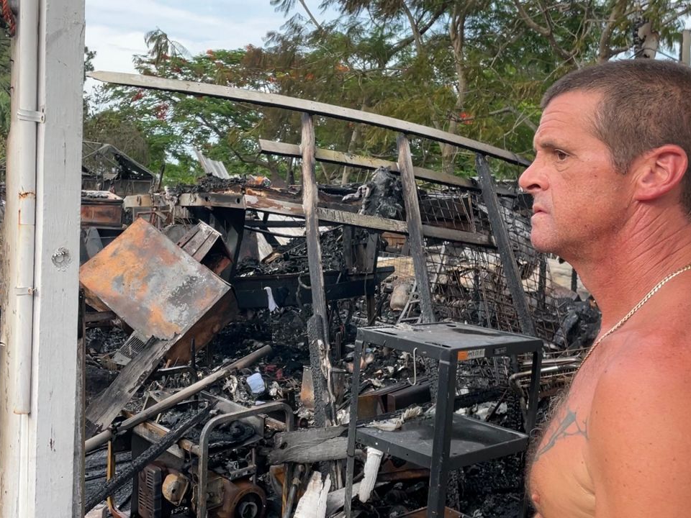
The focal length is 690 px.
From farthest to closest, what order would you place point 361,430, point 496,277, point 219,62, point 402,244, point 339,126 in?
point 219,62
point 339,126
point 402,244
point 496,277
point 361,430

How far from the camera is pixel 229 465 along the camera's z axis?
15.2 feet

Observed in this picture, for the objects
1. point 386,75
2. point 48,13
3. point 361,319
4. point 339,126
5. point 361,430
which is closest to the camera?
point 48,13

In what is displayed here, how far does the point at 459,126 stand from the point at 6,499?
931 cm

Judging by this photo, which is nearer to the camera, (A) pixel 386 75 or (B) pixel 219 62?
(A) pixel 386 75

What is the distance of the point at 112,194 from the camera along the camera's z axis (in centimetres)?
1217

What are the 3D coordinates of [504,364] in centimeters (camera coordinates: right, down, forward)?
(119, 79, 523)

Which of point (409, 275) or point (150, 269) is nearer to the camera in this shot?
point (150, 269)

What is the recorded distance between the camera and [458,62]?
11128mm

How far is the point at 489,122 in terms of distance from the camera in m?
9.89

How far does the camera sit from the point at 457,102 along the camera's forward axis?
35.1 feet

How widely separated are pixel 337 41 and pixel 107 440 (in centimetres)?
1068

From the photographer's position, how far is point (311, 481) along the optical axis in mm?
4140

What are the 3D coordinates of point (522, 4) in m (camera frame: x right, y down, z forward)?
(2.72, -3.92, 10.77)

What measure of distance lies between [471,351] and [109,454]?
9.49ft

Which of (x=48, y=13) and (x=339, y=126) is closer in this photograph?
(x=48, y=13)

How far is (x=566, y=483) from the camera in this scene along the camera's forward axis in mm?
1406

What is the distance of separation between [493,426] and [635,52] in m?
6.10

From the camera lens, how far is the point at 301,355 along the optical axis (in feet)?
26.1

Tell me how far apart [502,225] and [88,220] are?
7.58m

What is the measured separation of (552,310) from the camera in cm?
700

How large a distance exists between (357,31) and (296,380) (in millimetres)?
9516

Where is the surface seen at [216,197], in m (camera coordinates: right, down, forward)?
(-1.18, -0.56, 6.20)
